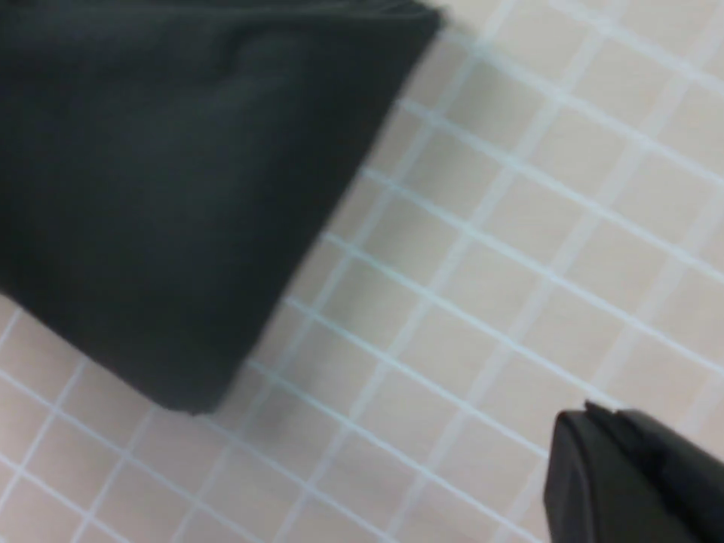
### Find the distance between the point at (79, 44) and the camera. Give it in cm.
Around 34.5 centimetres.

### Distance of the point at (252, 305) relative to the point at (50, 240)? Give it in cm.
Around 11.3 centimetres.

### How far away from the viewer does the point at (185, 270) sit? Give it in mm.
Around 346 millimetres.

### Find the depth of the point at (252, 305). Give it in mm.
Around 346 millimetres.

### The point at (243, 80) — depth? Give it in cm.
Around 33.8 centimetres.

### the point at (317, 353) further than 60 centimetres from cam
No.

